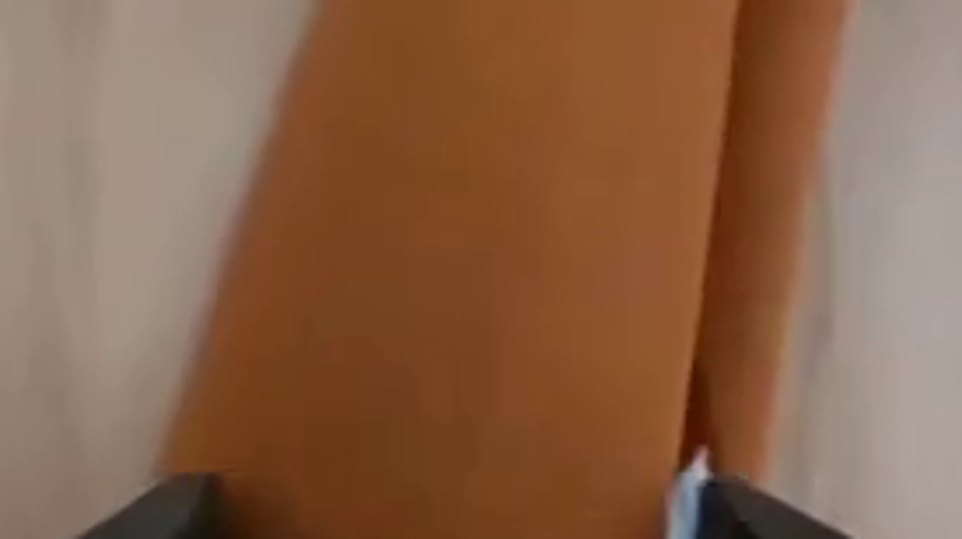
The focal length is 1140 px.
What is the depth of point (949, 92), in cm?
15.3
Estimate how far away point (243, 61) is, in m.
0.141
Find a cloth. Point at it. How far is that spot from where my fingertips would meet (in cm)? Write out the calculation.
Where the fingertips would meet: pixel (471, 514), depth ≈ 10.9 cm
Cloth: pixel (515, 260), depth ≈ 12.7 cm
Ahead = object depth - fingertip depth = 12.7 - 10.9 = 1.8 cm
Right of the fingertips ≈ 0.7 cm
Down from the fingertips ≈ -2.5 cm
Total distance = sqrt(ahead^2 + right^2 + down^2) = sqrt(1.8^2 + 0.7^2 + (-2.5)^2) = 3.2 cm
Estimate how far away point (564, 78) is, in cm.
13.2
